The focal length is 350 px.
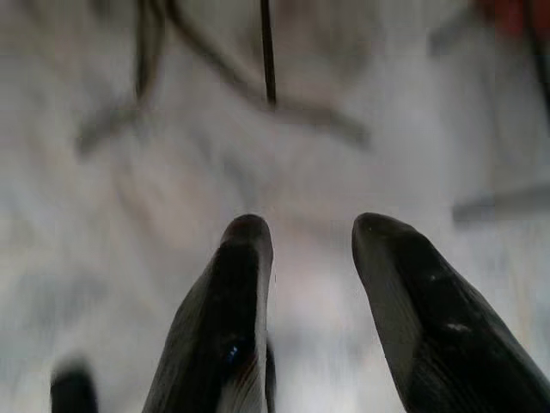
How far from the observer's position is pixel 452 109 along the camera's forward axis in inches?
32.32

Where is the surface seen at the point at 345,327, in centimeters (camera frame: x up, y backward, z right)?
(-23.2, -63.8, 13.0)

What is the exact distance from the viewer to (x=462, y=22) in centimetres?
86.5

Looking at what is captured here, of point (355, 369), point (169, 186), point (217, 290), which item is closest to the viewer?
point (217, 290)

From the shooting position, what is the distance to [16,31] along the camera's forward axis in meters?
0.921

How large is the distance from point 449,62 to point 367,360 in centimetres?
71.1

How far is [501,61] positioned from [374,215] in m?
0.973

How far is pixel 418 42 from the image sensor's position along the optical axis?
2.805 ft

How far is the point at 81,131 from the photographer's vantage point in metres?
0.827

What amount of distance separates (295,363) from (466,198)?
1.722ft

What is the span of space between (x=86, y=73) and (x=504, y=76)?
1.026m

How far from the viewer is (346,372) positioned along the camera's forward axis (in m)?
0.615

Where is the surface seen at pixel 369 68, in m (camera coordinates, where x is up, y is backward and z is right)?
(0.322, -0.843, 0.229)

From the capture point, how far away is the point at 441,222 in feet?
2.537

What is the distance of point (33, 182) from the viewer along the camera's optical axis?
0.806 m

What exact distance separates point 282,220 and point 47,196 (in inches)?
21.37

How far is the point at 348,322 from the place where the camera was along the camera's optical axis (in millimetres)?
641

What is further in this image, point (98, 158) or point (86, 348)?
point (98, 158)

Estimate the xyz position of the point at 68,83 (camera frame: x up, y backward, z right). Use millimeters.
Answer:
(293, -863, -513)

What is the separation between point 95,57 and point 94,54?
0.010 m

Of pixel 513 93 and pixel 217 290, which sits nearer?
pixel 217 290

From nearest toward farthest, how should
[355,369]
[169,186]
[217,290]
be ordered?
[217,290], [355,369], [169,186]

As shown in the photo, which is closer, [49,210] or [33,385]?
[33,385]
